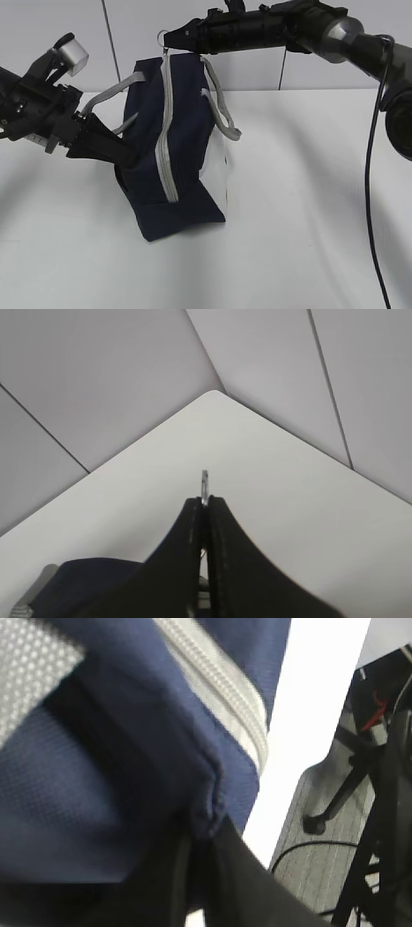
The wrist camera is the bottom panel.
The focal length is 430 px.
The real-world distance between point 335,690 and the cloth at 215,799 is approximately 44.6 centimeters.
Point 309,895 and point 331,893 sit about 10.4 centimeters from each other.
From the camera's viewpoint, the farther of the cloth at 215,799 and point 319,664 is point 319,664.
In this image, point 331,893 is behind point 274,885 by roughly 128.6 centimeters.
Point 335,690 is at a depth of 51.3 centimeters.
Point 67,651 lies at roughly 10.2 centimeters from the camera.
